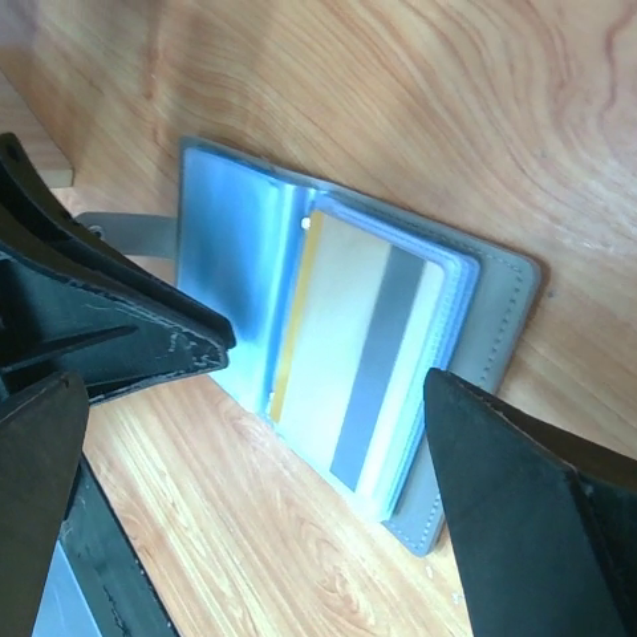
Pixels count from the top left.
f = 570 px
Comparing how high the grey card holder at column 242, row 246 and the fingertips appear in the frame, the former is higher.
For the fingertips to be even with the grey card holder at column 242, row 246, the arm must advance 8.0cm.
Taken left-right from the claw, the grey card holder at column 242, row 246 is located 0.1cm to the right.
